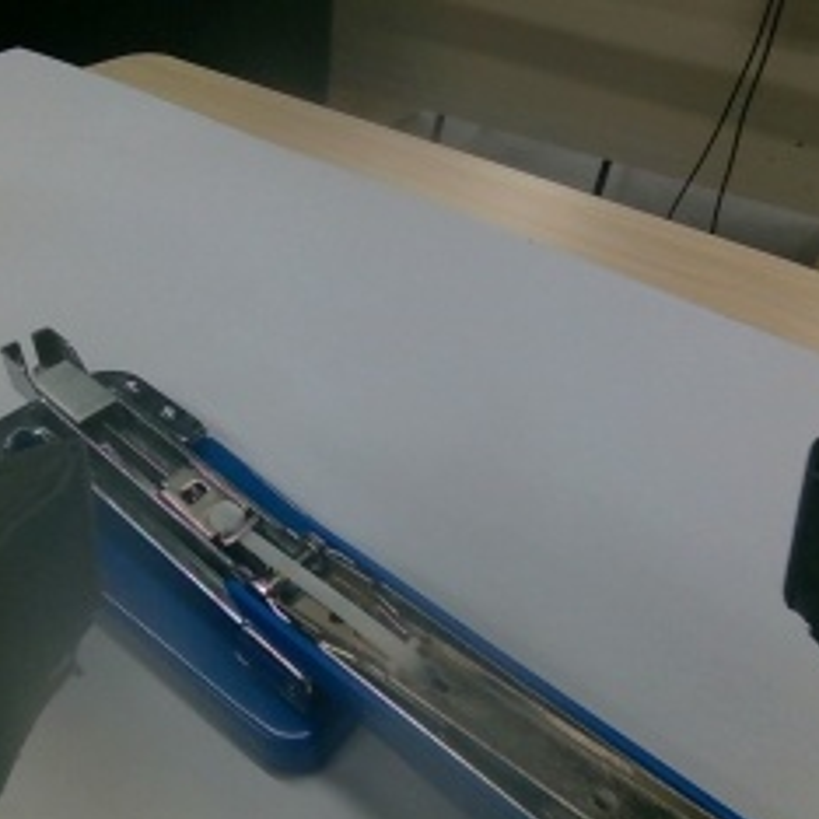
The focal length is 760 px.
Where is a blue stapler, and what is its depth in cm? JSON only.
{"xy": [309, 652], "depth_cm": 14.8}
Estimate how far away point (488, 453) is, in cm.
23.2
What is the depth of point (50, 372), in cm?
20.4
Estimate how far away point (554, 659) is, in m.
0.18
